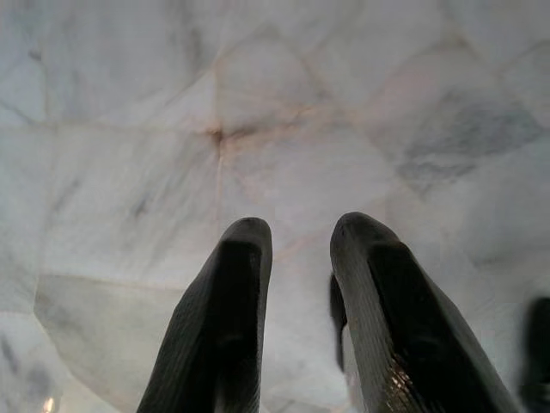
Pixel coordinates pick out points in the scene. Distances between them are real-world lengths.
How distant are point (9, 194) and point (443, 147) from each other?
3.134 ft

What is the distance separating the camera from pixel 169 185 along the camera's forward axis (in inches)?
28.49

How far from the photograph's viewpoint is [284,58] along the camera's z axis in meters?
0.714

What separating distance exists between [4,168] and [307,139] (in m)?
0.717

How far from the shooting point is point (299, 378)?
64.8 centimetres

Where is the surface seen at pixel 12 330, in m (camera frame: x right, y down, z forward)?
(-0.576, 0.268, 0.749)

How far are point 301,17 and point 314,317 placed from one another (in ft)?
2.017

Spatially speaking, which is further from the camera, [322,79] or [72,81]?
[72,81]

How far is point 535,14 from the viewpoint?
0.801 metres

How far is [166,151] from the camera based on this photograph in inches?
29.18

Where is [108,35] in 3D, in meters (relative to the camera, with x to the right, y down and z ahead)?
(-0.403, -0.408, 0.821)

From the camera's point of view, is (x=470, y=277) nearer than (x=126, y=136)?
Yes

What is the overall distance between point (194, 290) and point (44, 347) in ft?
2.835

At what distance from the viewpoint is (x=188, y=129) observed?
2.417 feet

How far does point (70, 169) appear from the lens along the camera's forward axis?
79.1 centimetres

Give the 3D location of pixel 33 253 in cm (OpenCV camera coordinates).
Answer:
(-54.1, 10.3, 76.5)

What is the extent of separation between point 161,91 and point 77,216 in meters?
0.333

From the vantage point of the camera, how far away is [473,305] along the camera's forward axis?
0.622 metres

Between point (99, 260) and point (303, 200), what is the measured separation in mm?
450

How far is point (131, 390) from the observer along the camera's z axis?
70.2 cm

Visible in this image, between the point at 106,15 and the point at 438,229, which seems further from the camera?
the point at 106,15
